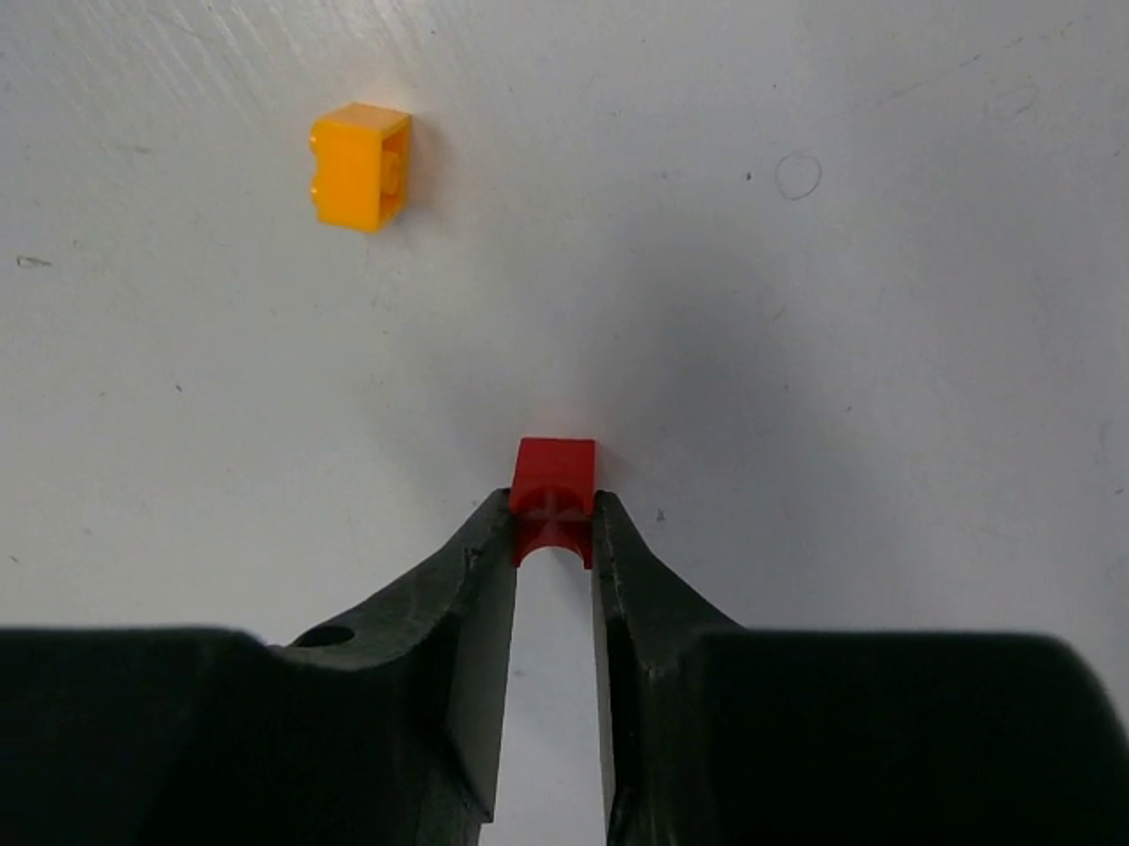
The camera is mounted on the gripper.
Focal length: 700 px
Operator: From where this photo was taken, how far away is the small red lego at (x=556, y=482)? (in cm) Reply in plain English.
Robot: From the lens, the small red lego at (x=556, y=482) is about 13.5 centimetres away.
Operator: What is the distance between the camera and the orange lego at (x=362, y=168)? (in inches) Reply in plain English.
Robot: From where the picture was taken, the orange lego at (x=362, y=168) is about 4.1 inches away.
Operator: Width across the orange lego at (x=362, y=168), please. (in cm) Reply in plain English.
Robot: The orange lego at (x=362, y=168) is approximately 1.5 centimetres in width.
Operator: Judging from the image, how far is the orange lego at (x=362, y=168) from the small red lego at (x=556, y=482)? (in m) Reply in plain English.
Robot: The distance of the orange lego at (x=362, y=168) from the small red lego at (x=556, y=482) is about 0.065 metres.
